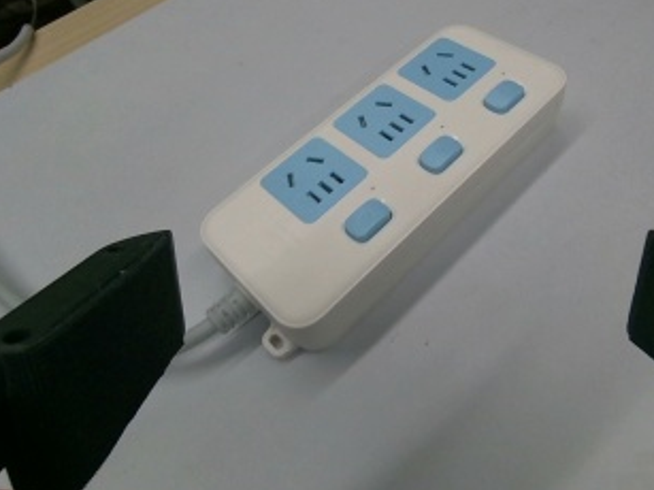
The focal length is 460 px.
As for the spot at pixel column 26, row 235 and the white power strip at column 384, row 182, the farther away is the spot at pixel column 26, row 235.
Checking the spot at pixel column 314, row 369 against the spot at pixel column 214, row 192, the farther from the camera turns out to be the spot at pixel column 214, row 192.
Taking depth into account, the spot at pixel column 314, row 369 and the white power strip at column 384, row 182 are 7.9 centimetres apart.
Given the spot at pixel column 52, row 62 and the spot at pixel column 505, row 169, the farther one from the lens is the spot at pixel column 52, row 62.
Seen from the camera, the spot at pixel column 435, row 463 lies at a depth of 15.5 centimetres.
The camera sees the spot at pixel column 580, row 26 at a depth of 24.0 centimetres.
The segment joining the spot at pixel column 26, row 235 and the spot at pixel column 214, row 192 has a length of 10.0 centimetres.
